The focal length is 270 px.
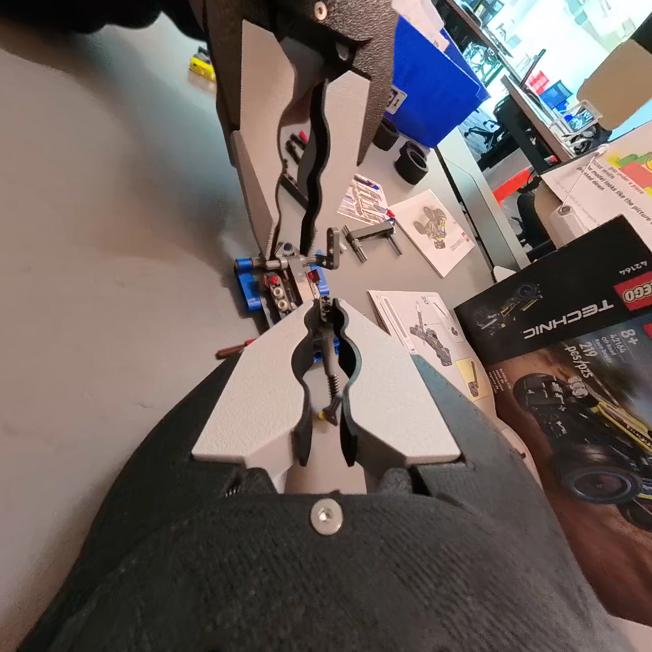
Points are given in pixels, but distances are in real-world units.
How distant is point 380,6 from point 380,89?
3.1 centimetres

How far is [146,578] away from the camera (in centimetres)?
4.2

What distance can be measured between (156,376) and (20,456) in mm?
50

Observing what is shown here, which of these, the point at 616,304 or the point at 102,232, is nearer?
the point at 102,232

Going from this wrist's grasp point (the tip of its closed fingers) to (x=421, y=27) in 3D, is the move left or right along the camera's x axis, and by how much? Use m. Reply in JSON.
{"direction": "right", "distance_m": 0.159}

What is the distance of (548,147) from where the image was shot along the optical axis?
58.84 inches

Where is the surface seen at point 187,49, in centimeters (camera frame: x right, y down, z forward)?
(-13.0, -25.9, 25.7)

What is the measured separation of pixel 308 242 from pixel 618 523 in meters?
0.288

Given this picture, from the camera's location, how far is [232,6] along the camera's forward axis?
0.113 metres

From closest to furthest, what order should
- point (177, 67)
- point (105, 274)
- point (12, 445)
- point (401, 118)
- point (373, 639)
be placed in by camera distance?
point (373, 639) < point (12, 445) < point (105, 274) < point (177, 67) < point (401, 118)

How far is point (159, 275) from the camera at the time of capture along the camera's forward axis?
0.155 metres

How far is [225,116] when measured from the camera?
132 mm

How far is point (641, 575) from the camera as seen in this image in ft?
0.604

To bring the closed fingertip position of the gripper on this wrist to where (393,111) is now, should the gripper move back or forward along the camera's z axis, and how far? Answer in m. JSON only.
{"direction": "forward", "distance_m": 0.269}

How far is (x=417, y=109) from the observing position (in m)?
0.424

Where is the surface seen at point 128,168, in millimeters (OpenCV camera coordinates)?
(-125, -100, 173)

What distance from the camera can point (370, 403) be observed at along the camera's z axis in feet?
0.251

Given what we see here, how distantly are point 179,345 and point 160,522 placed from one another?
0.350 ft

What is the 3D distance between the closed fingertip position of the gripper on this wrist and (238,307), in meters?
0.058

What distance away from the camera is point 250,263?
0.541ft

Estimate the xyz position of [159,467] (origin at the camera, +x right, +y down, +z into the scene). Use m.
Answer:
(-0.037, 0.032, 0.061)

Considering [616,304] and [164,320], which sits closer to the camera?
[164,320]

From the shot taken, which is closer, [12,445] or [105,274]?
[12,445]

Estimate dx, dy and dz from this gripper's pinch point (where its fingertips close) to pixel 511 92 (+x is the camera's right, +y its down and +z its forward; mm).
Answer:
(1091, -1359, 1459)

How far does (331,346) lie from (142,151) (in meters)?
0.184

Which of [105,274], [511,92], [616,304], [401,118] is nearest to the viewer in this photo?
[105,274]

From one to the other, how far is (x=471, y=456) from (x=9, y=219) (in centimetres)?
21.1
